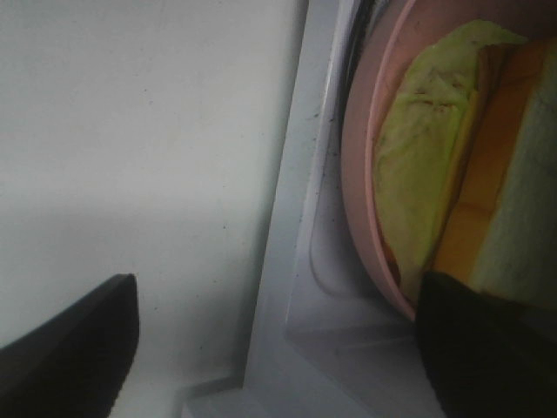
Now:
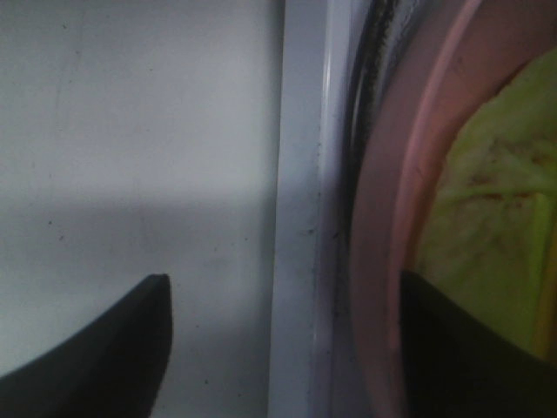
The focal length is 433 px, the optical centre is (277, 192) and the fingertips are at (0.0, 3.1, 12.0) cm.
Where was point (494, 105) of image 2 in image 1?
[434, 48]
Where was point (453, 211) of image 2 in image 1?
[405, 107]
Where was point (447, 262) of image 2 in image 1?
[398, 138]
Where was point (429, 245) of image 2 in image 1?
[389, 126]
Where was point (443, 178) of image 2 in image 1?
[401, 88]
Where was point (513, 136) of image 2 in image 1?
[443, 68]
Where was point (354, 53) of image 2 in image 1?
out of view
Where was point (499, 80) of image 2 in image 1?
[440, 35]
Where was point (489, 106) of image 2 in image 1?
[431, 48]
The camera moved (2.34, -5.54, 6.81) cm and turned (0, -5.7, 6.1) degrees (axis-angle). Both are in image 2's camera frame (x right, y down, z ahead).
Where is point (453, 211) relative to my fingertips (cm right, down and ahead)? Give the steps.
In image 1: (405, 107)
Lens distortion: small
Without the rotation = (405, 107) rotated by (0, 5.7, -6.1) degrees = (443, 88)
Disparity in y = 88 - 211 = -123 px
Pixels from centre = 88 - 192 = -104 px
Depth = (focal length * move down - pixels from centre * move ahead) / disparity = (433 * (-5.54) - (-104) * 6.81) / (-123) = (-2398.82 - (-708.24)) / (-123) = -1690.58 / (-123) = 13.7 cm
Right of the camera = (x - centre x) * depth / focal length = (453 - 277) * 13.7 / 433 = 5.6 cm
Down from the camera = (y - centre y) * depth / focal length = (211 - 192) * 13.7 / 433 = 0.6 cm
Offset = (right, down, depth) - fingertips = (5.6, 0.6, 13.7) - (0.0, 3.1, 12.0) = (5.6, -2.5, 1.7) cm
Would the fingertips close on that exact spot? no
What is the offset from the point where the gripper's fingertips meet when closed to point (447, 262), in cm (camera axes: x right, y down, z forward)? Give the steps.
In image 1: (398, 138)
Lens distortion: small
Without the rotation = (398, 138) rotated by (0, 5.7, -6.1) degrees = (439, 121)
Disparity in y = 121 - 262 = -141 px
Pixels from centre = 121 - 192 = -71 px
Depth = (focal length * move down - pixels from centre * move ahead) / disparity = (433 * (-5.54) - (-71) * 6.81) / (-141) = (-2398.82 - (-483.51)) / (-141) = -1915.31 / (-141) = 13.6 cm
Right of the camera = (x - centre x) * depth / focal length = (447 - 277) * 13.6 / 433 = 5.3 cm
Down from the camera = (y - centre y) * depth / focal length = (262 - 192) * 13.6 / 433 = 2.2 cm
Offset = (right, down, depth) - fingertips = (5.3, 2.2, 13.6) - (0.0, 3.1, 12.0) = (5.3, -0.9, 1.6) cm
Would the fingertips close on that exact spot? no
